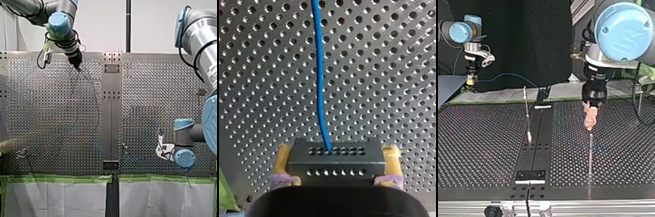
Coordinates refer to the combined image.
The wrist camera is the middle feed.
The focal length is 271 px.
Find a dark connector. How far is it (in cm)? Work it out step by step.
Pixel: (336, 164)
Edge pixels: (288, 161), (383, 161)
Apparent span = 383 - 288 = 95 px
Actual span: about 3.9 cm
Distance from the camera = focal length * actual span / apparent span = 271 * 3.9 / 95 = 11.1 cm
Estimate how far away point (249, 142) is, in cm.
44.2
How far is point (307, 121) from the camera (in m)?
0.407
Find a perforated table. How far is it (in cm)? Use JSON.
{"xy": [434, 90], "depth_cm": 36.1}
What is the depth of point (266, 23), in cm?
31.9
